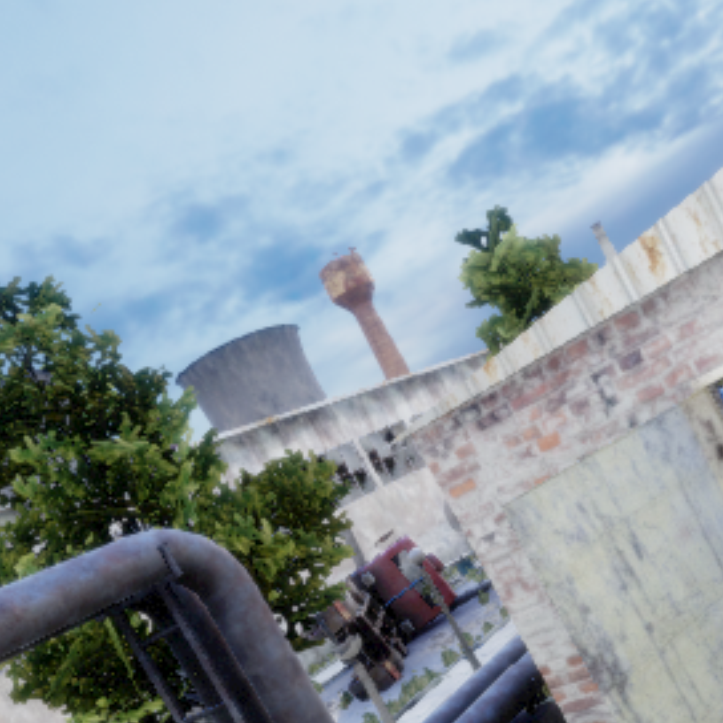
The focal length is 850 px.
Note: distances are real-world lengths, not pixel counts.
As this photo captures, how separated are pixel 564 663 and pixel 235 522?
5167 millimetres

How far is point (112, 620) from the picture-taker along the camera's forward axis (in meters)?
10.9

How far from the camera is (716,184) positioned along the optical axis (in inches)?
289

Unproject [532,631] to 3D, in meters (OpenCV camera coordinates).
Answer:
(2.02, 3.22, 9.67)

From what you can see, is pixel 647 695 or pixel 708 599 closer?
pixel 647 695

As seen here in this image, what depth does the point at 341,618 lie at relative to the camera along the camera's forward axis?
22.9 m

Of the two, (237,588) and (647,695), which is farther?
(237,588)

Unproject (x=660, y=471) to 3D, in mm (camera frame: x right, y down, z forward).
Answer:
(2658, 959, 7212)

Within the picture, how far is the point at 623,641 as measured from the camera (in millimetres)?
6403

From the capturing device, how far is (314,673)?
106 ft

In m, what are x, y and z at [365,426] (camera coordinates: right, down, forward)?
(0.40, 3.30, 42.12)

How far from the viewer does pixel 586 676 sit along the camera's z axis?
30.5 feet

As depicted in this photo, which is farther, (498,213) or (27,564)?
(498,213)

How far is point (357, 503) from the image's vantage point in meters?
39.3

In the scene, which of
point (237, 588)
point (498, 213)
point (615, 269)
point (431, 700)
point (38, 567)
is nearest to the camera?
point (615, 269)

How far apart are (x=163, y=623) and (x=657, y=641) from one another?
20.4ft

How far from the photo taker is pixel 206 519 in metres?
12.9

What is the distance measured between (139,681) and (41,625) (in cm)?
332

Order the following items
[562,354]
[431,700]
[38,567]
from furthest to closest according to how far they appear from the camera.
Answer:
[431,700], [38,567], [562,354]

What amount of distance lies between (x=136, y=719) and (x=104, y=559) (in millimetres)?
2376

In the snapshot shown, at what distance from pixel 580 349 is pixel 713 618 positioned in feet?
10.2

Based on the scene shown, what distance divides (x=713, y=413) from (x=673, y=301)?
114cm

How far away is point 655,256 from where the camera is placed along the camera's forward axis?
7.79 metres
